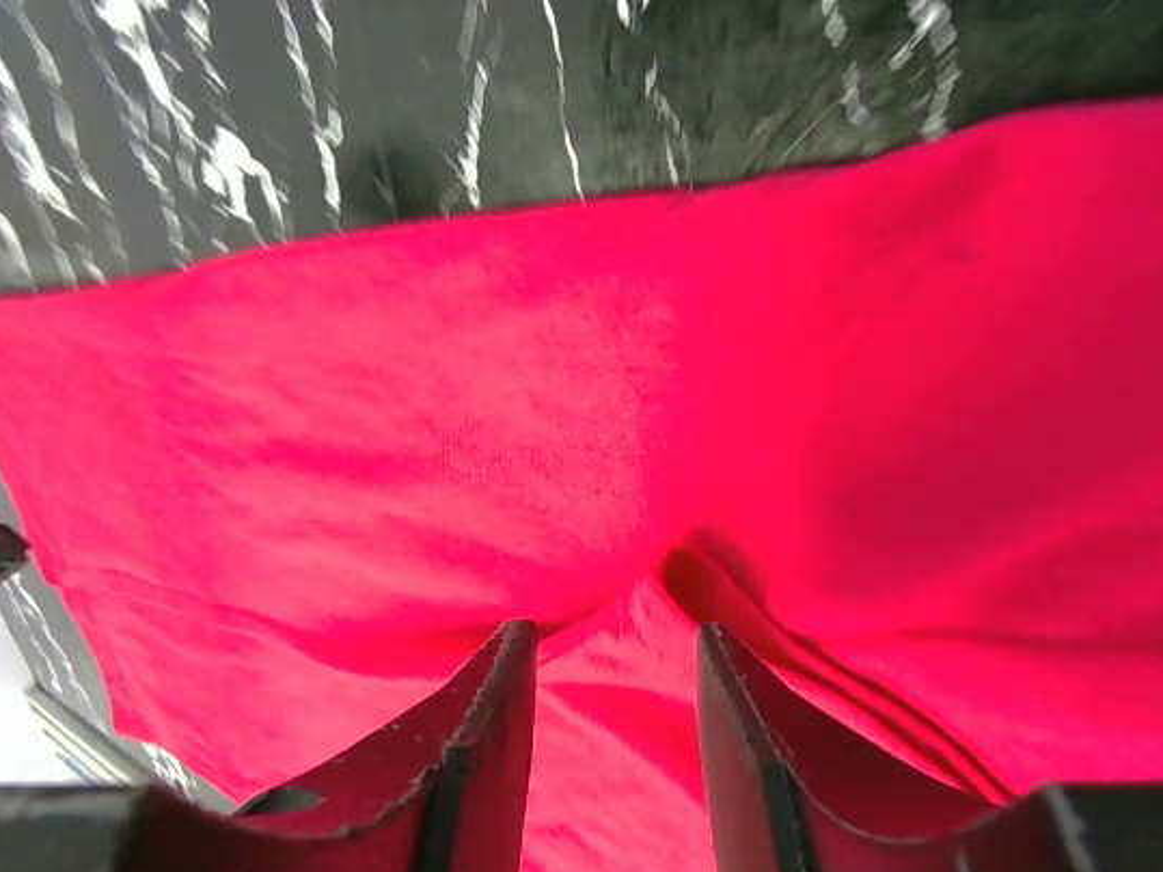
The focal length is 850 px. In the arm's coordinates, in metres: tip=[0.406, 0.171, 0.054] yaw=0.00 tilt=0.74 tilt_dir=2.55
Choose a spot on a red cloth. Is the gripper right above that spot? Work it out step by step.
Red cloth: at (943, 415)
Spot straight below the gripper: (714, 560)
Error right in the image ≈ 0.040 m
Error up in the image ≈ 0.040 m
Image right, in the arm's axes = (cos(yaw), sin(yaw)) = (cos(0.00), sin(0.00)) = (1.000, 0.000)
Image up, in the arm's axes = (-sin(yaw), cos(yaw)) = (0.000, 1.000)
Move = error right × image right + error up × image up = 0.040 × (1.000, 0.000) + 0.040 × (0.000, 1.000) = (0.040, 0.040) m
New position = tip + move = (0.406, 0.171) + (0.040, 0.040) = (0.446, 0.211) m
Distance to move = √(0.040² + 0.040²) = 0.057 m
Lined up (within 0.02 m)? 0.057 ≥ 0.02, so no
